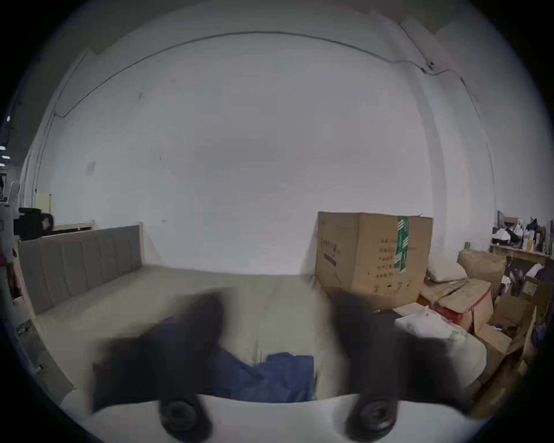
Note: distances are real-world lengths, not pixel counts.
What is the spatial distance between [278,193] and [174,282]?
971mm

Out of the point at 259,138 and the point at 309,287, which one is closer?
the point at 309,287

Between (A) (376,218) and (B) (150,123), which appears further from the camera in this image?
(B) (150,123)

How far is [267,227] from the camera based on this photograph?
1211mm

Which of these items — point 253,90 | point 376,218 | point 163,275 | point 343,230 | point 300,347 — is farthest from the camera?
point 253,90

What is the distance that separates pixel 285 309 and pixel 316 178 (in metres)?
0.94

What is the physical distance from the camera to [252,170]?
1185mm

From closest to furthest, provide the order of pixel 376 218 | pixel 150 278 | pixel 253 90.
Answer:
pixel 376 218 < pixel 150 278 < pixel 253 90

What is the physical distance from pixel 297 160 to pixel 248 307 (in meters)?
1.05

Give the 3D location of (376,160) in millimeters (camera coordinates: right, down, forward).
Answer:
(891, -554, 1234)

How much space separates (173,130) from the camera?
1131mm

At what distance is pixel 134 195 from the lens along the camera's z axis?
1.13 metres

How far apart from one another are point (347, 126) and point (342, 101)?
0.29 m

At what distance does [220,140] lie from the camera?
3.803ft

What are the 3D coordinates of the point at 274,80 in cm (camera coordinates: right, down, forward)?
(-2.4, -130.9, 114.6)

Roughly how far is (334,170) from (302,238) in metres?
0.60

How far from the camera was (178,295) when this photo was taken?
756mm

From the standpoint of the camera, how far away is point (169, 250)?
117.2cm

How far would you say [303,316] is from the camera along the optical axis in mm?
675

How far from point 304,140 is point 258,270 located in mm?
1082

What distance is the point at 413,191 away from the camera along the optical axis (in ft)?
4.20

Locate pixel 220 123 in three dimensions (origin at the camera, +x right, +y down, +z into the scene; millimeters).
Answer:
(-471, -815, 1151)

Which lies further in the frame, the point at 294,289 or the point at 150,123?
the point at 150,123
